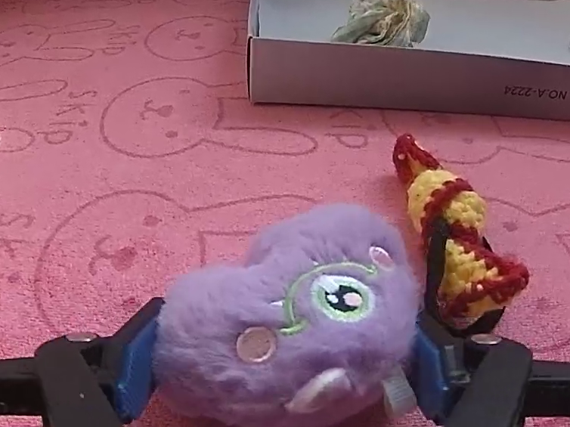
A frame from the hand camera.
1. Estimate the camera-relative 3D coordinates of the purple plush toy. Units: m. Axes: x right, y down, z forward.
(0.001, 0.034, 0.120)
